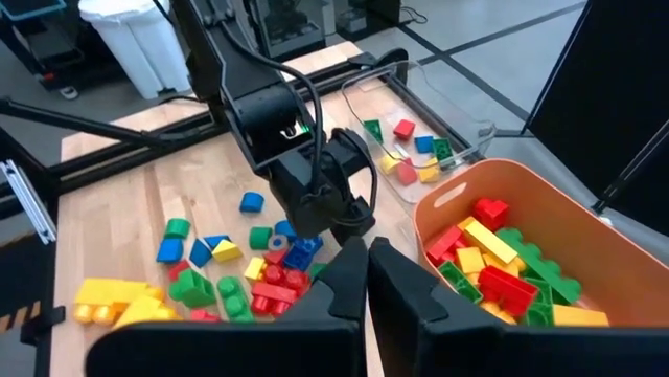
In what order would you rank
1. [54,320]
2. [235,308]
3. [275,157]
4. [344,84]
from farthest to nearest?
1. [344,84]
2. [54,320]
3. [235,308]
4. [275,157]

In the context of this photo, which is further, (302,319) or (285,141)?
(285,141)

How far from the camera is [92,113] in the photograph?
216.0 centimetres

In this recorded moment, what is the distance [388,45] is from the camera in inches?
96.26

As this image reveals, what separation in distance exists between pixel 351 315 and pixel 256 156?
0.303m

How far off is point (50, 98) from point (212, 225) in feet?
8.336

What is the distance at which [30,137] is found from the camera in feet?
6.626

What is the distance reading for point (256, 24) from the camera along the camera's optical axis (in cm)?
225.6

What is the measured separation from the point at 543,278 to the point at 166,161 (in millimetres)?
694

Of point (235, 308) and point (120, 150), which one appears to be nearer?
point (235, 308)

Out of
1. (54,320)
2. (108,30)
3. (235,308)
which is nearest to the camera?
(235,308)

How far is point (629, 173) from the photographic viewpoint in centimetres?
131.1

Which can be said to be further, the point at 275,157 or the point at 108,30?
the point at 108,30

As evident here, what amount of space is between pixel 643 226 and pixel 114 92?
3045mm

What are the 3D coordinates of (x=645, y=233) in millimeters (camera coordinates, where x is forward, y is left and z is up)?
(1374, -1271, -175)

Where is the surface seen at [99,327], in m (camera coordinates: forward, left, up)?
(0.487, 0.344, -0.199)

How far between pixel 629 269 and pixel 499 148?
4.850 feet

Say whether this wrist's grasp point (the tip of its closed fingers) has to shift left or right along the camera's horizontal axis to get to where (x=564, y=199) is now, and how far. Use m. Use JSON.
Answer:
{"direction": "right", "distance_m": 0.278}

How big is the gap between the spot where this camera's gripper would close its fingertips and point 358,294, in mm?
43

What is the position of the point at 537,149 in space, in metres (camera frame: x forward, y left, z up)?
(1.710, -1.028, 0.209)

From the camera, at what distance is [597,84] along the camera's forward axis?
1344mm

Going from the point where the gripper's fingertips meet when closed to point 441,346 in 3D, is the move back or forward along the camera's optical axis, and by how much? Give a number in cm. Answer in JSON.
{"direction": "back", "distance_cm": 5.9}

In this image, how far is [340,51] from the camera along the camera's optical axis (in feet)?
2.855

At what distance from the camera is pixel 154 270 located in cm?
53.7

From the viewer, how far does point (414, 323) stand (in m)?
0.061

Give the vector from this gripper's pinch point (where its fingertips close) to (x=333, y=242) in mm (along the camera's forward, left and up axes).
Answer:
(435, 14, -65)

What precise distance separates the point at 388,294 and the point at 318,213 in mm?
263
